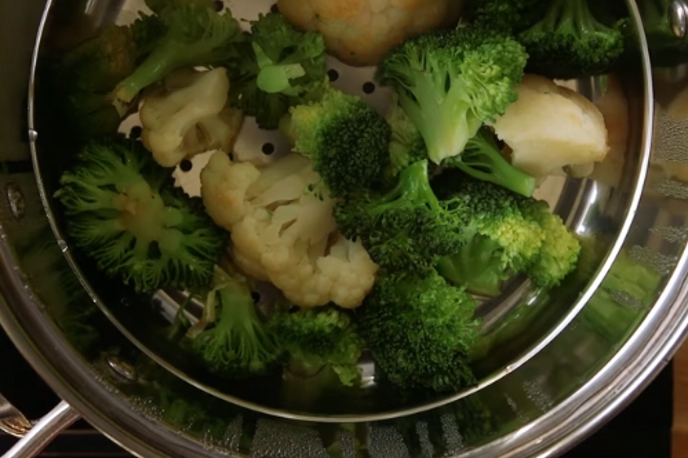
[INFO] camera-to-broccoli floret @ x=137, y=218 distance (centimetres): 39
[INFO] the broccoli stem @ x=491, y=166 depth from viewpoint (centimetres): 40
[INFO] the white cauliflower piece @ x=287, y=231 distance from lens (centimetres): 40
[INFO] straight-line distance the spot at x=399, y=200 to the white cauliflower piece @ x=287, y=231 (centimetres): 4
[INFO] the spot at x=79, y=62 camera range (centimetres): 39
